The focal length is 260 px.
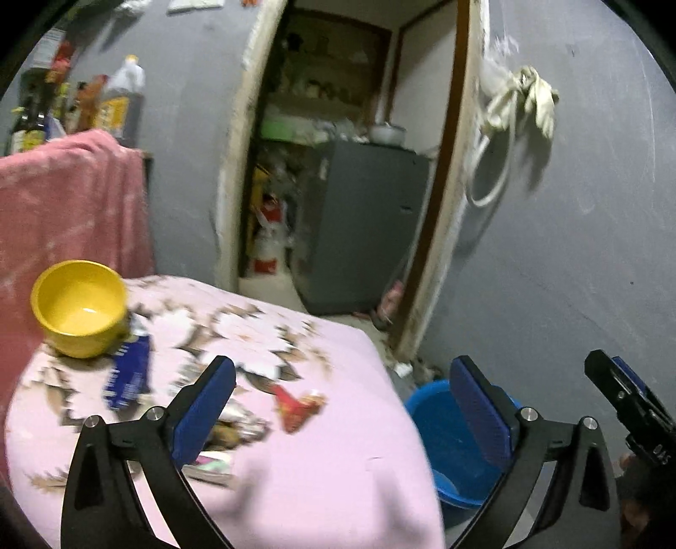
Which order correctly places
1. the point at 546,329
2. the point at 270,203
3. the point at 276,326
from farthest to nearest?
the point at 270,203 → the point at 546,329 → the point at 276,326

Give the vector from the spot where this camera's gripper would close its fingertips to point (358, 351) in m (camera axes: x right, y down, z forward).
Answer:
(0.027, 0.060, 0.230)

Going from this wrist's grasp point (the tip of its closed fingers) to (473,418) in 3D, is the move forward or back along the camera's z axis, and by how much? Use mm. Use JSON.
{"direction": "back", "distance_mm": 51}

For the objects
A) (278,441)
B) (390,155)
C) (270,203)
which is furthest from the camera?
(270,203)

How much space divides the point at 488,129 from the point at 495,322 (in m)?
0.623

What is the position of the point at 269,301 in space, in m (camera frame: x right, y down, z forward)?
(-0.378, 0.092, 1.377)

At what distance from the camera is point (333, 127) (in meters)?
1.724

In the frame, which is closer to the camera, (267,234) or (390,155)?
(390,155)

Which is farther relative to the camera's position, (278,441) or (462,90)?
(462,90)

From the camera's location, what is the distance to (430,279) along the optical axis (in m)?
0.934

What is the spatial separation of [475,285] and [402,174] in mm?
603

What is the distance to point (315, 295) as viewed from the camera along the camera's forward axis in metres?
1.263

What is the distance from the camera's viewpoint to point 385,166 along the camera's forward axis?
1.058 metres

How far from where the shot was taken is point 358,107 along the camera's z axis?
5.450 ft

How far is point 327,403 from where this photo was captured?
0.851ft

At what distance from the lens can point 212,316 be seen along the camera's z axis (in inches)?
12.20

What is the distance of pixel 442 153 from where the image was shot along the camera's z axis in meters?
0.819

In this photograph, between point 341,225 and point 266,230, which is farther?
point 266,230

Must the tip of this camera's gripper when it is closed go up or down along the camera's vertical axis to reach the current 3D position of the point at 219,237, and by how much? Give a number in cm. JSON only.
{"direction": "up", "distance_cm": 16.4}

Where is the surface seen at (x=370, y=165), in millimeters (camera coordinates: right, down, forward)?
(136, -516, 1033)

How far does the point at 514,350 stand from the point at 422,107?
52.12 inches

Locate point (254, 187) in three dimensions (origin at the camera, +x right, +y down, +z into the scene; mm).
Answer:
(-510, -582, 1422)

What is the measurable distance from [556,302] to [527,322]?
122mm

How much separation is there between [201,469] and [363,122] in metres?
2.131

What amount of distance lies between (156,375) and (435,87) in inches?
63.21

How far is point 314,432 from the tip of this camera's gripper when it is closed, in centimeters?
14.6

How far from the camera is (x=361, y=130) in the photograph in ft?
5.745
